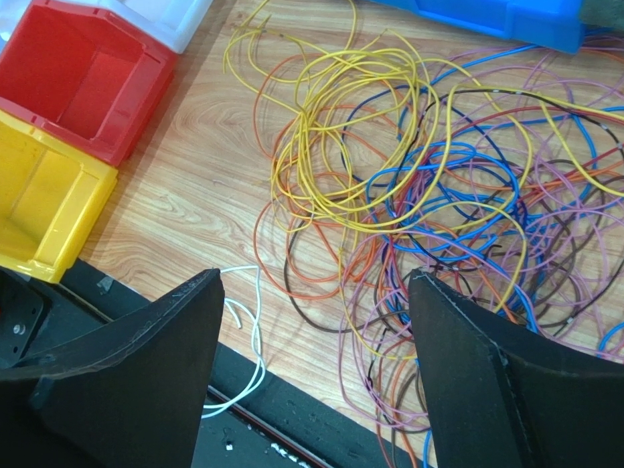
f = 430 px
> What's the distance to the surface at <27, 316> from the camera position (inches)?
About 16.7 in.
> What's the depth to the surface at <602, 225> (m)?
Depth: 0.242 m.
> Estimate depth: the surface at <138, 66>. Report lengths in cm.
Estimated at 40.1 cm.
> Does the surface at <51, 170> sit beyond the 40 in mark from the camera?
no
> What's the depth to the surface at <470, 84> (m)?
Around 0.299 m.
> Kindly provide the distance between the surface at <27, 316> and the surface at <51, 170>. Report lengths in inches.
Looks like 6.5 in.
